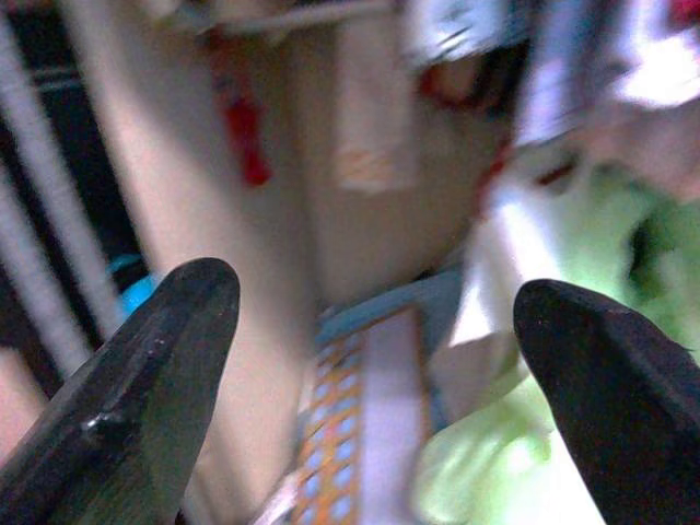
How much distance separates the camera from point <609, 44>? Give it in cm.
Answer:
Its depth is about 18.1 cm.
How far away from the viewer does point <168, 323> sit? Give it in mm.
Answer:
Maybe 68 mm.
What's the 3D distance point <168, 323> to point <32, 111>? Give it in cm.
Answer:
Estimated: 32.5 cm.
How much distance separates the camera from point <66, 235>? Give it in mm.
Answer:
Point <66, 235> sits about 333 mm away.
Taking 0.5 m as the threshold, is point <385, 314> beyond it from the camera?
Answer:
Yes.
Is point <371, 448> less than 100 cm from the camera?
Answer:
Yes.
